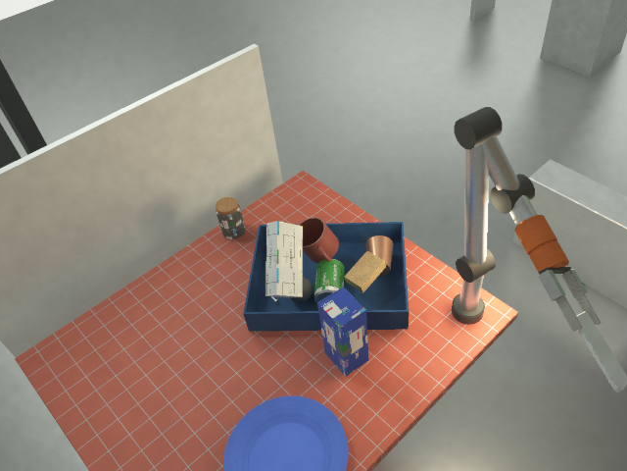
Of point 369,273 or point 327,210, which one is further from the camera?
point 327,210

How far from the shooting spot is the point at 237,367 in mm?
1380

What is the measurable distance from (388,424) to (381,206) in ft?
5.940

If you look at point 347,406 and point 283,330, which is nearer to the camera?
point 347,406

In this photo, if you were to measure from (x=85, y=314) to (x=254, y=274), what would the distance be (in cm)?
45.6

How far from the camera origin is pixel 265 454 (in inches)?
48.13

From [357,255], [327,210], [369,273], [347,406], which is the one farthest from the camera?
[327,210]

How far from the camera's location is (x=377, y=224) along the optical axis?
1.559 metres

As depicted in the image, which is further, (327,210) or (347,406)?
(327,210)

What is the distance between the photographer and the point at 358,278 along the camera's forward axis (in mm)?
1427

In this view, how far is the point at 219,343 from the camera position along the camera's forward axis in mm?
1431

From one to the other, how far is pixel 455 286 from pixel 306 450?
56.9 centimetres

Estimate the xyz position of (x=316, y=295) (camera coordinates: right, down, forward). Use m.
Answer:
(0.009, 0.151, 1.430)

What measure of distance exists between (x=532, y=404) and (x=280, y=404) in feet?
4.190

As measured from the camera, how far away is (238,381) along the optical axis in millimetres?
1355

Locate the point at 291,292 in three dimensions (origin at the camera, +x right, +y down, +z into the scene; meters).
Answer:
(-0.053, 0.140, 1.394)

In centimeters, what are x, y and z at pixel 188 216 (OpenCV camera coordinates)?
(-39.2, -6.0, 182.3)

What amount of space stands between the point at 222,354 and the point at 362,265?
409 millimetres

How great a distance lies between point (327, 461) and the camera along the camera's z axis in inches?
46.99

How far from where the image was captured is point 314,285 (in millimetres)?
1524

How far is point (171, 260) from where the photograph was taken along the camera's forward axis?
164.0 cm

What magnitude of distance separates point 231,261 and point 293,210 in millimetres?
253

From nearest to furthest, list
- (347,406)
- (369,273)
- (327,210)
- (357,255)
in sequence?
(347,406) → (369,273) → (357,255) → (327,210)
